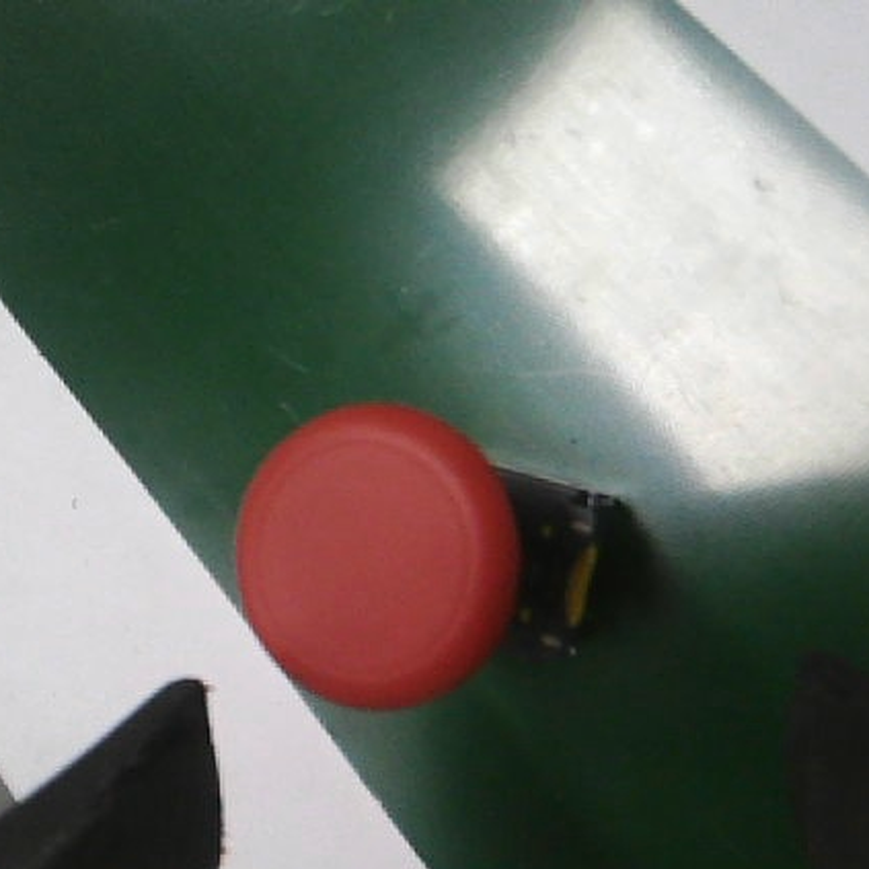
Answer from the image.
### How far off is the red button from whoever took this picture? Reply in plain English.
Measured from the camera, the red button is 11.8 centimetres away.

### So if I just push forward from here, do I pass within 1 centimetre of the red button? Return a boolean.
False

